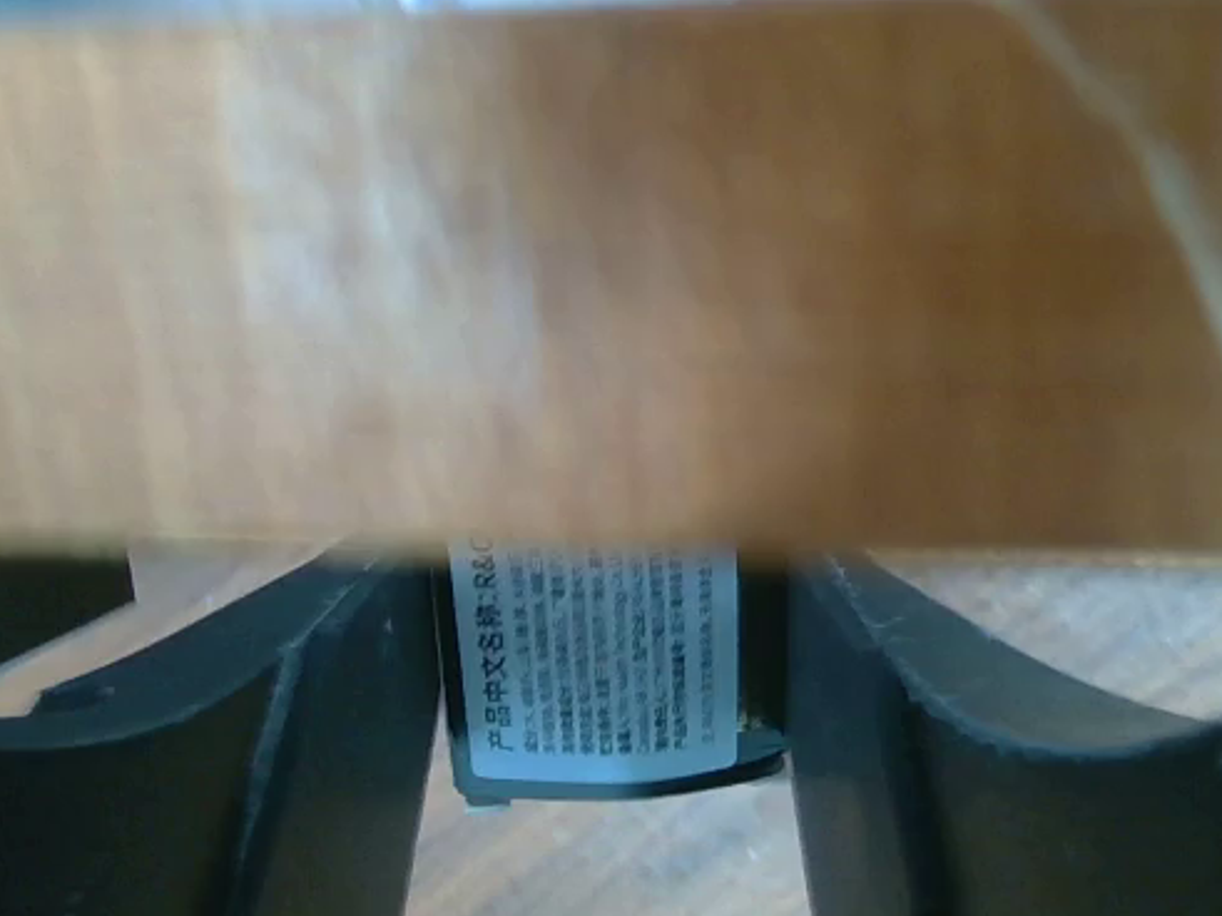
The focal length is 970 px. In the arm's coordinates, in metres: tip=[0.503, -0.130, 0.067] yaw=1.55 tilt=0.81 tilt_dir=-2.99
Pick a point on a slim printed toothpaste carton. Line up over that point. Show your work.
Slim printed toothpaste carton: pixel (591, 668)
Spot straight below the gripper: (614, 506)
Offset right in the image ≈ 0.003 m
Offset up in the image ≈ -0.015 m
Image right, in the arm's axes = (cos(yaw), sin(yaw)) = (cos(1.55), sin(1.55)) = (0.021, 1.000)
Image up, in the arm's axes = (-sin(yaw), cos(yaw)) = (-1.000, 0.021)
Move = offset right * image right + offset up * image up = 0.003 * (0.021, 1.000) + (-0.015) * (-1.000, 0.021) = (0.015, 0.003) m
Target = tip + move = (0.503, -0.130) + (0.015, 0.003) = (0.518, -0.127) m
Length of the move = sqrt(0.015^2 + 0.003^2) = 0.015 m
Lined up already (within 0.02 m)? 0.015 < 0.02, so yes
